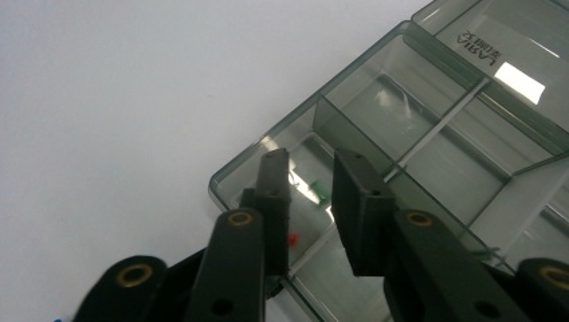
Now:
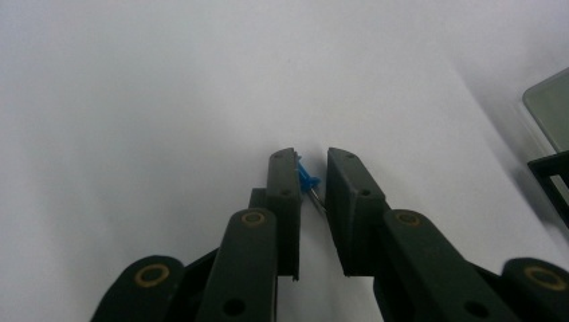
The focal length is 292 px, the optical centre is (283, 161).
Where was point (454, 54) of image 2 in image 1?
[184, 181]
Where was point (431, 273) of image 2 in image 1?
on the gripper
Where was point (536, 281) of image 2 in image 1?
on the gripper
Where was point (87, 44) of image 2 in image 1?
out of view
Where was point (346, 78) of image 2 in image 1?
[106, 221]
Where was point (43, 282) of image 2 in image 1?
out of view
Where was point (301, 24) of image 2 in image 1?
[68, 188]
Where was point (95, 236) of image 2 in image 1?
out of view
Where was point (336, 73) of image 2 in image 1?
[97, 219]
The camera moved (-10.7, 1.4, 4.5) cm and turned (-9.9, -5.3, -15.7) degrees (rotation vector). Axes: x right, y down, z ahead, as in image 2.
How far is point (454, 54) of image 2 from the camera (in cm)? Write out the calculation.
Same point in image 1: (184, 181)
Lens distortion: small
Without the rotation = (184, 181) rotated by (9.9, 5.3, 15.7) degrees = (217, 108)
Disparity in x = 217 − 454 = -237 px
Pixels from centre = 217 − 283 = -66 px
Depth = (focal length × move right − pixels from centre × move ahead) / disparity = (292 × (-10.7) − (-66) × 4.5) / (-237) = (-3124.4 − (-297)) / (-237) = -2827.4 / (-237) = 11.9 cm
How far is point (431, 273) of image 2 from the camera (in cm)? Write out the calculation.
Same point in image 1: it moves with the camera, so can't triangulate
Depth by eye ≈ 5.2 cm
